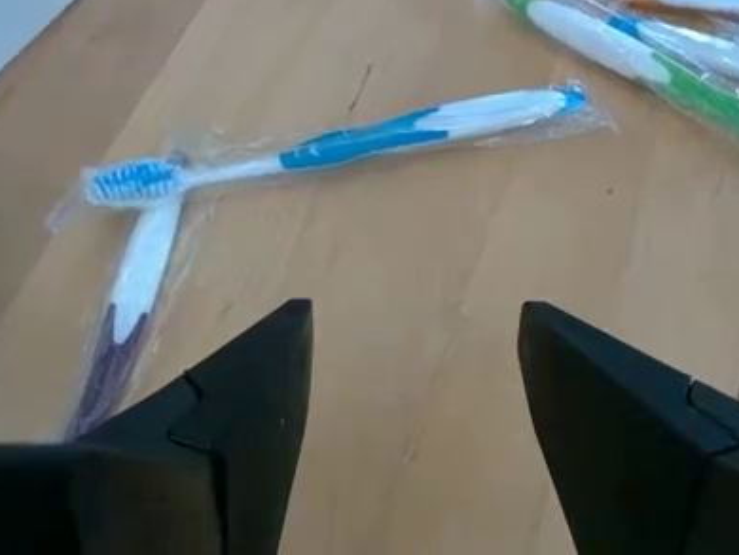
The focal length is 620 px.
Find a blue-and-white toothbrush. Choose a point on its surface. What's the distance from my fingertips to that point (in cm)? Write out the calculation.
Where the fingertips would meet: at (414, 327), depth ≈ 11.0 cm
Blue-and-white toothbrush: at (127, 184), depth ≈ 19.9 cm
Forward = object depth − fingertip depth = 19.9 − 11.0 = 8.9 cm
Right of the fingertips ≈ -8.5 cm
Down from the fingertips ≈ -3.1 cm
Total distance = √(forward² + right² + down²) = √(8.9² + (-8.5)² + (-3.1)²) = 12.7 cm
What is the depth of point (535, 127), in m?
0.23
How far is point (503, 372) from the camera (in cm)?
20.4
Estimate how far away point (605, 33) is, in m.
0.24
